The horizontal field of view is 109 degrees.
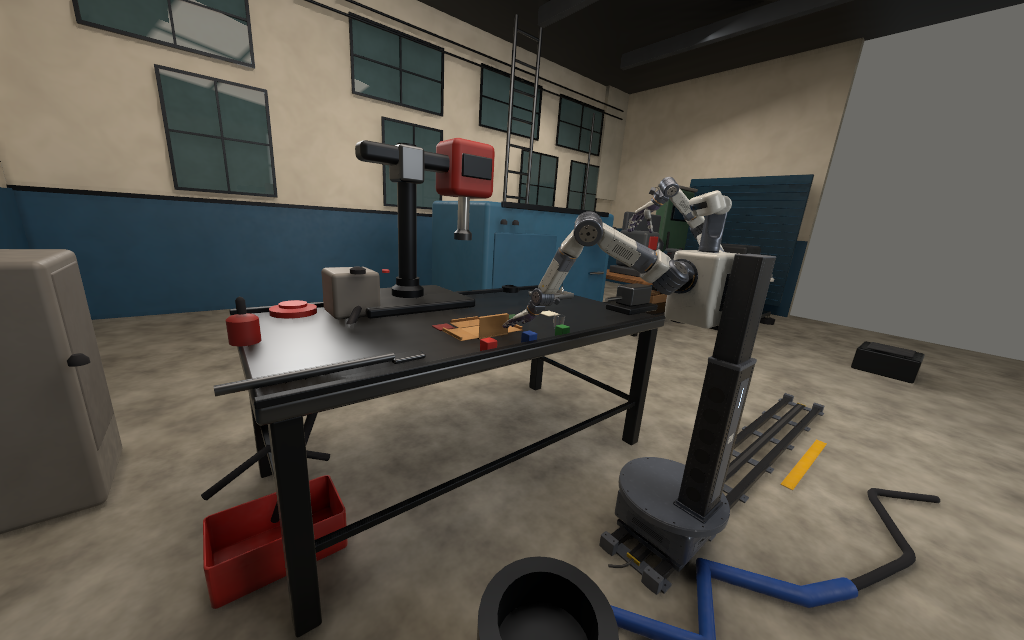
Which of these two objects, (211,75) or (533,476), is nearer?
(533,476)

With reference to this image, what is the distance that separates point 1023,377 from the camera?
13.913 ft

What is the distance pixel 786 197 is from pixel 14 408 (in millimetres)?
8495

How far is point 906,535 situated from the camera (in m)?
1.801

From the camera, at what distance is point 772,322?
5.965m

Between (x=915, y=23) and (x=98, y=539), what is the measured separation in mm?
9515

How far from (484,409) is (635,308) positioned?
1301 mm

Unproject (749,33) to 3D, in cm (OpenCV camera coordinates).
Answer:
(362.8, -437.6, 559.8)

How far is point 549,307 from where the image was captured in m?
2.271

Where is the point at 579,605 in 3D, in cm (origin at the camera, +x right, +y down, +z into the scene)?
(19.1, 81.0, 103.9)

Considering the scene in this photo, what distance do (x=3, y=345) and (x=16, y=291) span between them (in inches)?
8.28

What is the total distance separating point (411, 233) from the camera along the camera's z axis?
200.0 cm

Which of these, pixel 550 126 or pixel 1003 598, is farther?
pixel 550 126

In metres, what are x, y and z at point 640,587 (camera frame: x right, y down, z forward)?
(0.508, 1.058, 1.449)

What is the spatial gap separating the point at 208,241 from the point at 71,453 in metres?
3.831

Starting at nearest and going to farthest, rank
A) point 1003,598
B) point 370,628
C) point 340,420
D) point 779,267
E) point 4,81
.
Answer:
point 370,628 → point 1003,598 → point 340,420 → point 4,81 → point 779,267

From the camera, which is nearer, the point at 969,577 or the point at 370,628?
the point at 370,628

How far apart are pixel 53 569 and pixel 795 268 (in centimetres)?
858.9

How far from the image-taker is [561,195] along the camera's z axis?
804.9cm

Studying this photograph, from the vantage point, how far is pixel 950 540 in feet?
5.868

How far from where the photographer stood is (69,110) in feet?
11.875

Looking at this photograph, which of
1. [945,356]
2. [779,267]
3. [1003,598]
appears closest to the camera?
[1003,598]

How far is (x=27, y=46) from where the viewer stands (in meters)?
3.383
